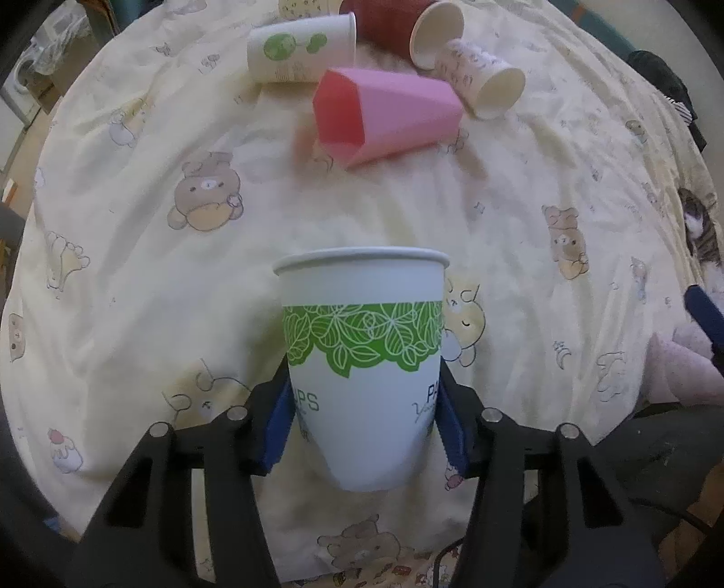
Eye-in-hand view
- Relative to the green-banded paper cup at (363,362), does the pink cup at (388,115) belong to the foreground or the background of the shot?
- the background
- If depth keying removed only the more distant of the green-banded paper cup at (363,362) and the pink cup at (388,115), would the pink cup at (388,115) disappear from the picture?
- yes
